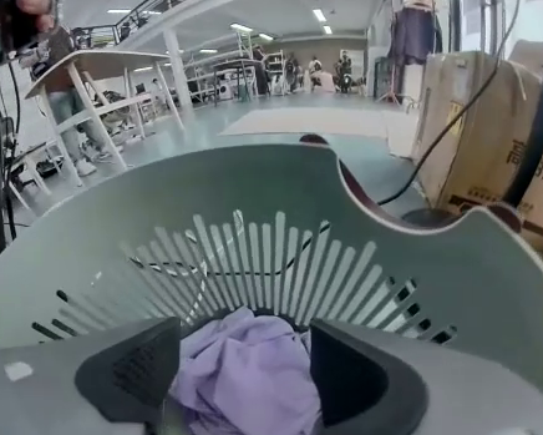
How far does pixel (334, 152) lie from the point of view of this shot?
0.123 m
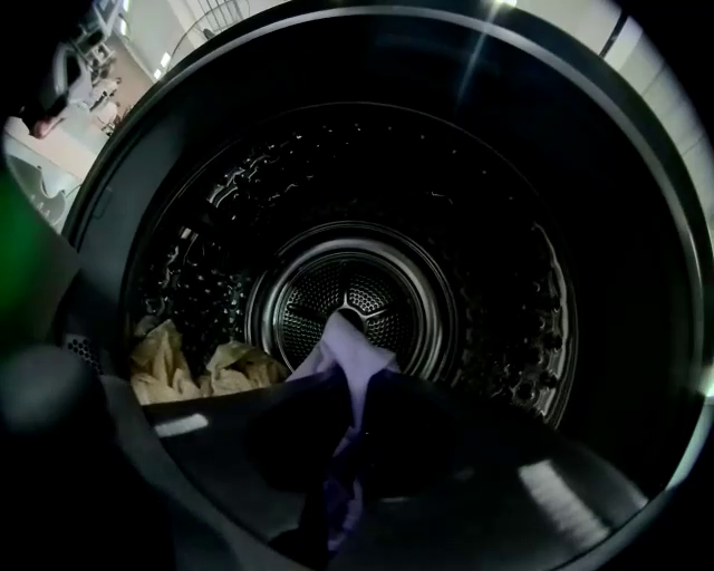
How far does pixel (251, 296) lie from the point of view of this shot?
0.479 m
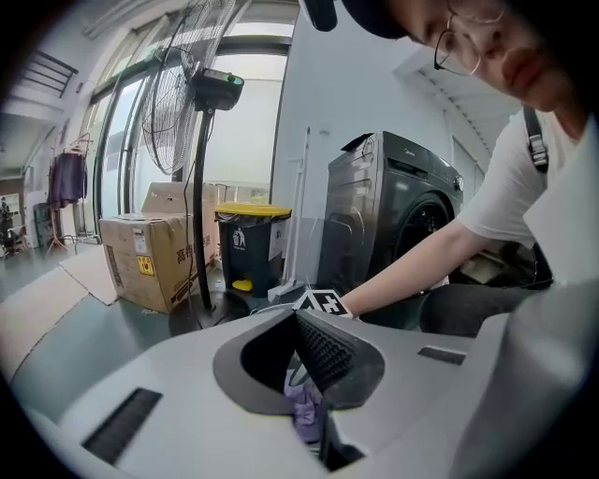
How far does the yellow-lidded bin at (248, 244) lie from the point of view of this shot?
0.738 m
